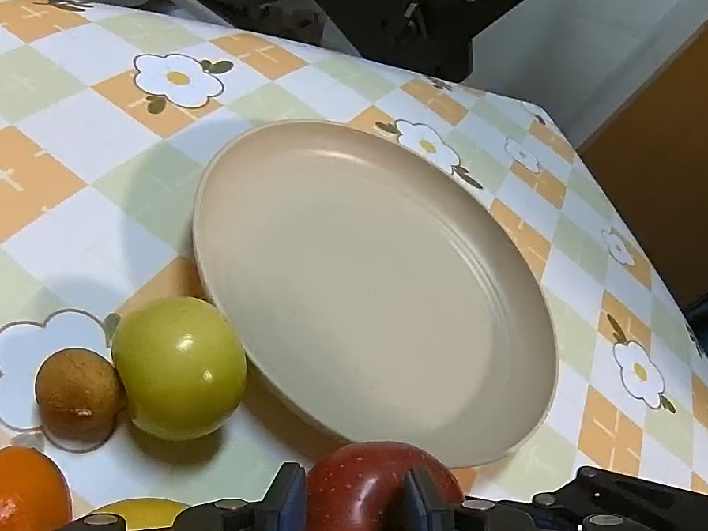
Where would you grab the green apple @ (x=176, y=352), its left or right side, to pull it in toward the middle of the image?
[A] right [B] left
Answer:
A
Once the image is turned upside down by a half-turn rotation, is the green apple on the right or left of the small orange @ (x=14, y=498)?
[A] left [B] right
Answer:
A
If the items were numbered upward starting from the bottom of the picture, which of the green apple or the small orange @ (x=14, y=498) gets the larger number?
[A] the green apple [B] the small orange
Answer:
A
Which side of the image is free of the small orange @ (x=14, y=498), left or right?
[A] left [B] right
Answer:
B
If held right in front of the wrist camera, which would block less of the view, the green apple or the beige plate @ (x=370, y=288)?
[A] the green apple [B] the beige plate
Answer:
A
